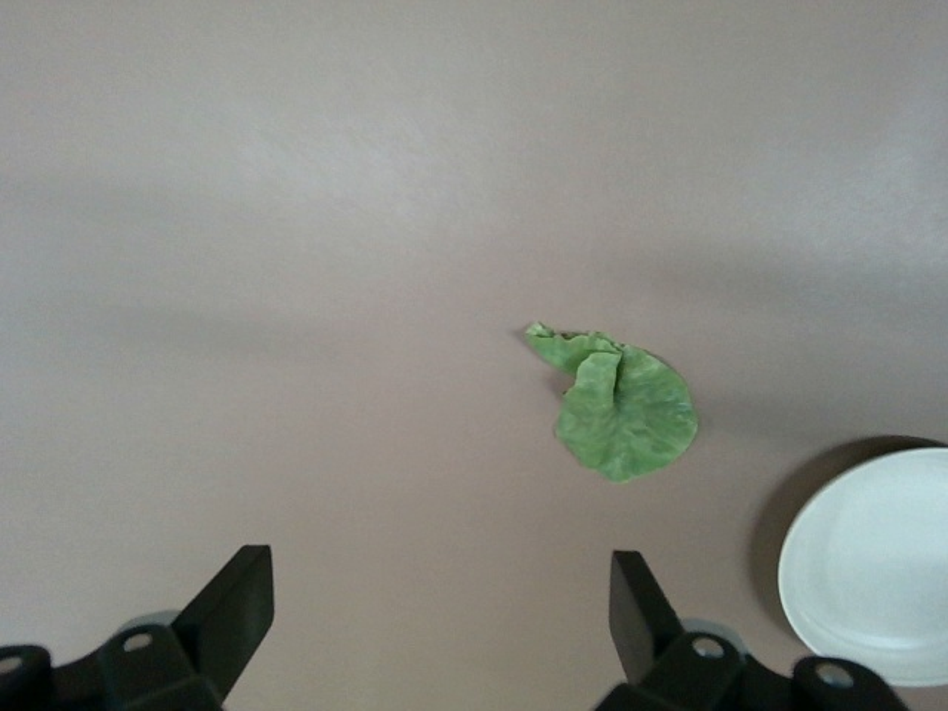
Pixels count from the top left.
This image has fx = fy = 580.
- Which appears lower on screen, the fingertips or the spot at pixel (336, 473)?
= the fingertips
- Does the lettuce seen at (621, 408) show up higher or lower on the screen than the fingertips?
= higher
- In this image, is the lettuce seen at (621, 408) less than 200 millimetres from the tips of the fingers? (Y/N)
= N
